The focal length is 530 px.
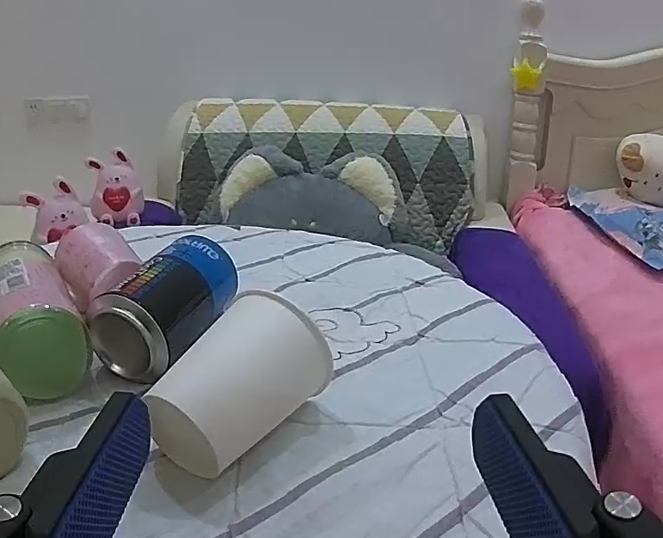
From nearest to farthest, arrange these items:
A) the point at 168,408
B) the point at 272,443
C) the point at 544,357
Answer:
1. the point at 168,408
2. the point at 272,443
3. the point at 544,357

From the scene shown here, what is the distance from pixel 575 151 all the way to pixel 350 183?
0.615 metres

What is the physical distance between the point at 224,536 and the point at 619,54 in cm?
141.0

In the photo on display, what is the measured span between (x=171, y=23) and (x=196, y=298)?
1.188 m

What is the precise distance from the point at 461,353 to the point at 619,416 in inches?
14.46

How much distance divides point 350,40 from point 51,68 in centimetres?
87.7

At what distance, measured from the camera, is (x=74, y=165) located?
1442mm

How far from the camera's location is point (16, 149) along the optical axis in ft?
4.720

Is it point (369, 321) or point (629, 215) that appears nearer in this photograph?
point (369, 321)

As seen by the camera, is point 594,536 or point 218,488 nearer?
point 594,536

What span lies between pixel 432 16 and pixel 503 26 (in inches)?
7.15

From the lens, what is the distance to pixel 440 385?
32.6 cm

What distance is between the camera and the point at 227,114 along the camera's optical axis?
1210mm

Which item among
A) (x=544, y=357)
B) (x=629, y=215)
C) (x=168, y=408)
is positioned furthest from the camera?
(x=629, y=215)

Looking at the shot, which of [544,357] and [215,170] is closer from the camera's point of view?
[544,357]

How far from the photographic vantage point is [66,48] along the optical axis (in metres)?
1.304

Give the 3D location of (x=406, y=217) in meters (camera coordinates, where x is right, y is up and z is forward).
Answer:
(0.154, 0.106, 1.081)

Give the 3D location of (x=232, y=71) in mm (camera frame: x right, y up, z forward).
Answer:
(-254, 513, 1298)

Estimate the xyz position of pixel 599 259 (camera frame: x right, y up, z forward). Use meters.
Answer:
(0.518, 0.016, 0.933)

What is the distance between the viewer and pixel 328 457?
0.862 feet

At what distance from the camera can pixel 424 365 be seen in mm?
349

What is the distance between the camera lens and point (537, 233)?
1.083 m

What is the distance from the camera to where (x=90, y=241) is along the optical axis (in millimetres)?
388
